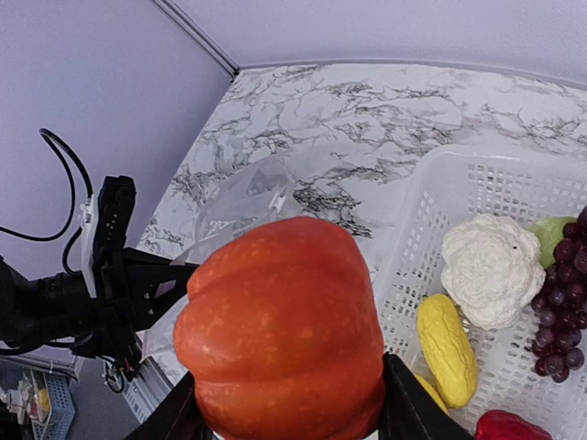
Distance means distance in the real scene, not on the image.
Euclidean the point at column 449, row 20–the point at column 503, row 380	49.4 centimetres
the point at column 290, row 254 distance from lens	7.9 centimetres
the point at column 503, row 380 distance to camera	24.7 centimetres
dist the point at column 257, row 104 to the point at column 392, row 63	31.6 centimetres
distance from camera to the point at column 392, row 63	51.5 centimetres
